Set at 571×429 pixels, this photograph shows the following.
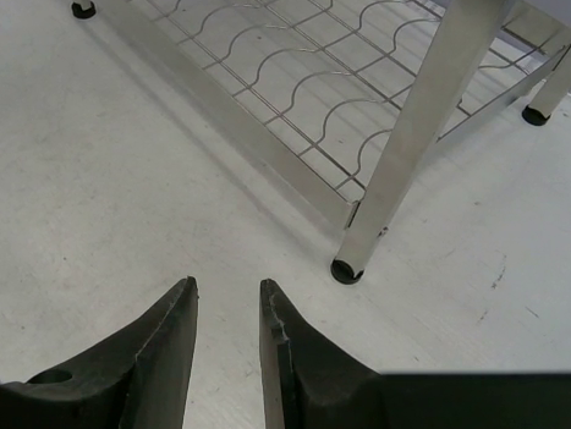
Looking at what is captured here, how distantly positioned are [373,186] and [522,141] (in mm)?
247

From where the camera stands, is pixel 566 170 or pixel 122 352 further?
pixel 566 170

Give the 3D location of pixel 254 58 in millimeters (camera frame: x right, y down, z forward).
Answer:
(-31, -152, 473)

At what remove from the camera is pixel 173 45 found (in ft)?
1.178

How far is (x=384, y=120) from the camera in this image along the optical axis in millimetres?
445

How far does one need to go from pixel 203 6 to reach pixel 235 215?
26.4 cm

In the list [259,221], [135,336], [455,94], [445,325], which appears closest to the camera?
[135,336]

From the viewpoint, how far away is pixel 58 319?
306 mm

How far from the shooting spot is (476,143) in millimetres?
445

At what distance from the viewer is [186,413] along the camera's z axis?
28.4 centimetres

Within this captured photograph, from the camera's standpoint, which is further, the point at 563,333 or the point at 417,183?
the point at 417,183

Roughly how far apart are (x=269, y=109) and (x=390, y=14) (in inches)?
7.84

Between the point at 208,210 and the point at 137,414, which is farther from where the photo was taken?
the point at 208,210

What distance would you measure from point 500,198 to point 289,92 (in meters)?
0.206

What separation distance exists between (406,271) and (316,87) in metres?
0.198

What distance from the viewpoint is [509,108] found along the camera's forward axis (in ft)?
1.561

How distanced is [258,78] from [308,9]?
12.4cm

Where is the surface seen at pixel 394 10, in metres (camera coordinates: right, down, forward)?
(0.116, -0.220, 0.536)

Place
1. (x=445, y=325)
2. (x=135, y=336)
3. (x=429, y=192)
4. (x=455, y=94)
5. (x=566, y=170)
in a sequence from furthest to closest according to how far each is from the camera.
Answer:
1. (x=566, y=170)
2. (x=429, y=192)
3. (x=445, y=325)
4. (x=455, y=94)
5. (x=135, y=336)

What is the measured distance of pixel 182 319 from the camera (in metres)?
0.119

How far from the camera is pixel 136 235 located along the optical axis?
13.77 inches

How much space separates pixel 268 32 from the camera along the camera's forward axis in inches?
19.56

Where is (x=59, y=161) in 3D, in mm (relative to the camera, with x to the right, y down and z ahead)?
(-185, -43, 379)
